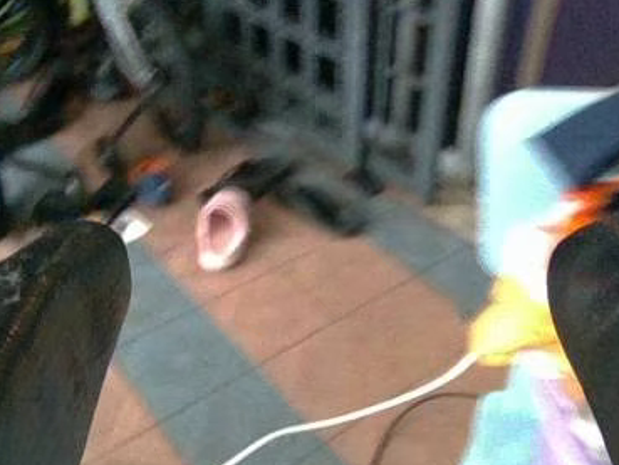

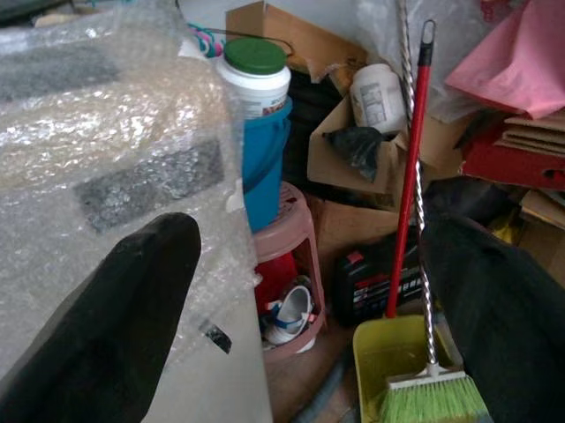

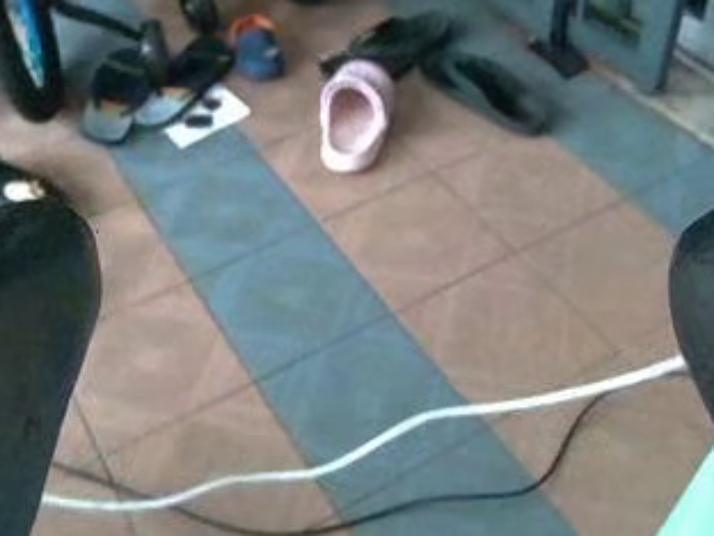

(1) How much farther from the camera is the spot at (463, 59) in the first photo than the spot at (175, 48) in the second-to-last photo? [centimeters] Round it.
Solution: 98 cm
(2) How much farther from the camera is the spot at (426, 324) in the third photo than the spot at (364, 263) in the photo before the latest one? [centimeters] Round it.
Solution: 18 cm
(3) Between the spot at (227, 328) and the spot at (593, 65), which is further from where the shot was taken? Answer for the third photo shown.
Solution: The spot at (593, 65)
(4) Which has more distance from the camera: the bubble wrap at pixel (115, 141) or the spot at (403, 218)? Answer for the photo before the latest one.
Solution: The spot at (403, 218)
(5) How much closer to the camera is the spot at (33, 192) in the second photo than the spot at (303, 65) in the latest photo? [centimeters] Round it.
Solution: 114 cm
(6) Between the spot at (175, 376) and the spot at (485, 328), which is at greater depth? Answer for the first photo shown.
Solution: The spot at (175, 376)
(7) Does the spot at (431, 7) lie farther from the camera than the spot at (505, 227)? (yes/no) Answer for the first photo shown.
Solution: Yes
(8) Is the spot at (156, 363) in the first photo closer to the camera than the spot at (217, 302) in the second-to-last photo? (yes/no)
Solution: No
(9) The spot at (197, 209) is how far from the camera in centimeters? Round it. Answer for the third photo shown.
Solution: ~122 cm
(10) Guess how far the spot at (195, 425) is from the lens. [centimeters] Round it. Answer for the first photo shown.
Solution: ~104 cm
